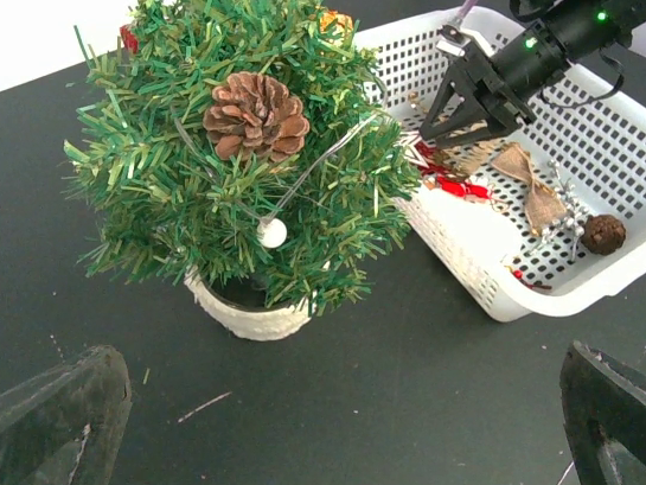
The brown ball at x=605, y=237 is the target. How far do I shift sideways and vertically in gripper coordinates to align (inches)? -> right 9.2 in / down 5.3 in
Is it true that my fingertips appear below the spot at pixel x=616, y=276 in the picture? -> yes
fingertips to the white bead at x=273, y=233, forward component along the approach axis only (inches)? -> 5.3 in
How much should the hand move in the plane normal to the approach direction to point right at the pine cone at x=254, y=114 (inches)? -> left 1.5 in / up 1.0 in
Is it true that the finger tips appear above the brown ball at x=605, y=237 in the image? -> no
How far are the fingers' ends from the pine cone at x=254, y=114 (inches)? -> 4.9 in
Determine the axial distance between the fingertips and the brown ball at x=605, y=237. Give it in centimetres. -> 30.5 cm
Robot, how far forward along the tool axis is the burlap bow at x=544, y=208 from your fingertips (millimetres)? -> 357 mm
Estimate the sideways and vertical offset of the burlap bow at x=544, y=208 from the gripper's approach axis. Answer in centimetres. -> right 19.7 cm / down 12.9 cm
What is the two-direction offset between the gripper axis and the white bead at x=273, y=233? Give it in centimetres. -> left 3.8 cm / down 3.9 cm
